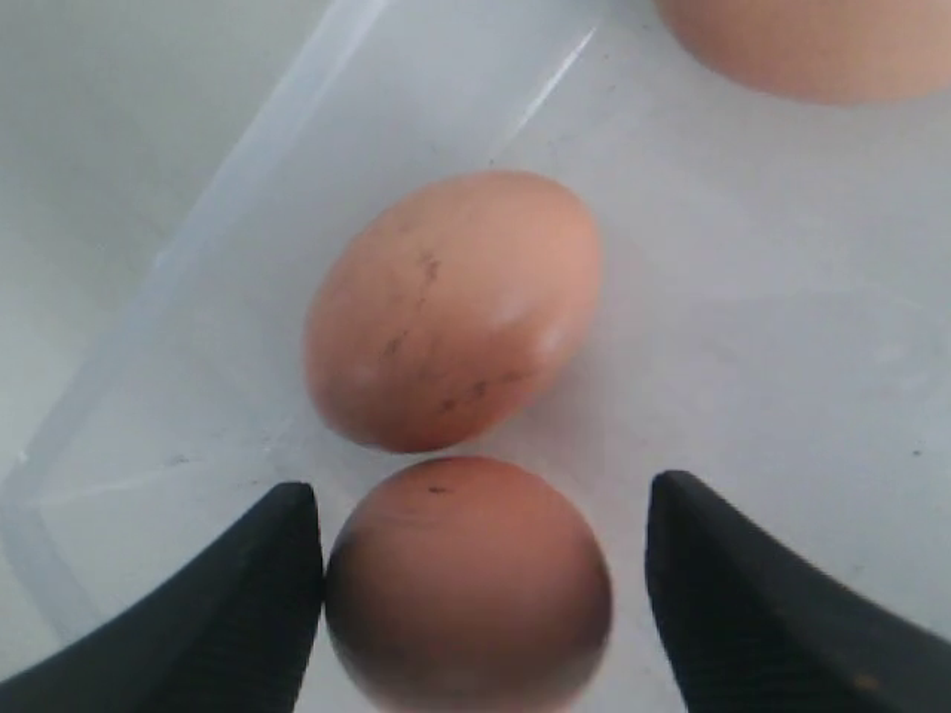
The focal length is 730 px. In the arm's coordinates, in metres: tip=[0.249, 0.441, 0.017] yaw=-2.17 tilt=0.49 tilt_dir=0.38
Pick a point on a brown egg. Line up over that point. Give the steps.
Brown egg: at (453, 308)
Where the gripper would land: (482, 531)
Offset right in the picture ~ -0.002 m
Offset up in the picture ~ 0.037 m
Picture right, in the arm's axes = (cos(yaw), sin(yaw)) = (cos(-2.17), sin(-2.17)) = (-0.564, -0.826)
Picture up, in the arm's axes = (-sin(yaw), cos(yaw)) = (0.826, -0.564)
Move = offset right * picture right + offset up * picture up = -0.002 * (-0.564, -0.826) + 0.037 * (0.826, -0.564) = (0.032, -0.019) m
New position = tip + move = (0.249, 0.441) + (0.032, -0.019) = (0.281, 0.422) m
Distance to move = sqrt(0.032**2 + (-0.019)**2) = 0.037 m
Lined up before the move (within 0.02 m)? 0.037 >= 0.02, so no
